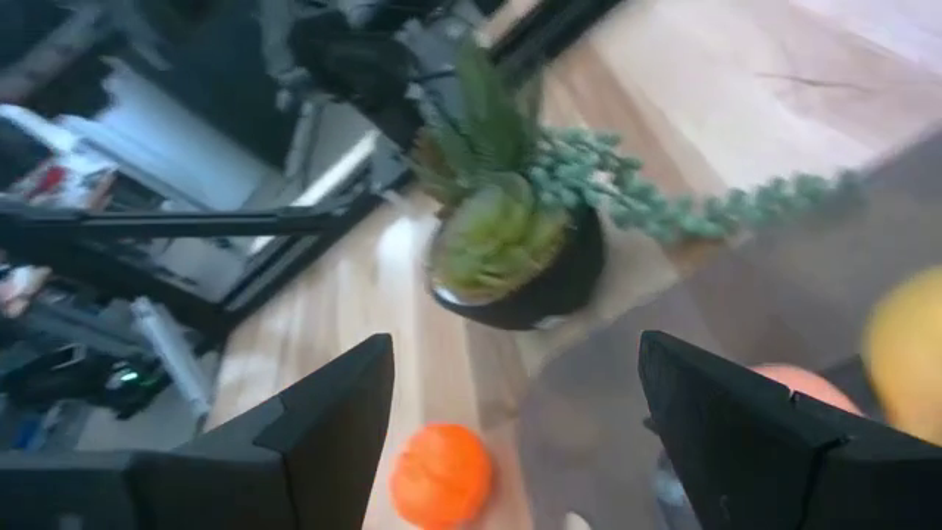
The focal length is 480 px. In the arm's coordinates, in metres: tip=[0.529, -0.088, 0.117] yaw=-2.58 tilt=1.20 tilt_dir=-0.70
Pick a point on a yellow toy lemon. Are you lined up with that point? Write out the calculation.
Yellow toy lemon: pixel (904, 326)
Where the gripper would land if lowered vertically: (702, 491)
Offset right in the image ~ 0.078 m
Offset up in the image ~ 0.018 m
Image right, in the arm's axes = (cos(yaw), sin(yaw)) = (cos(-2.58), sin(-2.58)) = (-0.846, -0.533)
Image up, in the arm's axes = (-sin(yaw), cos(yaw)) = (0.533, -0.846)
Move = offset right * image right + offset up * image up = 0.078 * (-0.846, -0.533) + 0.018 * (0.533, -0.846) = (-0.056, -0.057) m
Goal = tip + move = (0.529, -0.088) + (-0.056, -0.057) = (0.473, -0.145) m
Length of the move = sqrt((-0.056)**2 + (-0.057)**2) = 0.080 m
Lined up (within 0.02 m)? 0.080 >= 0.02, so no
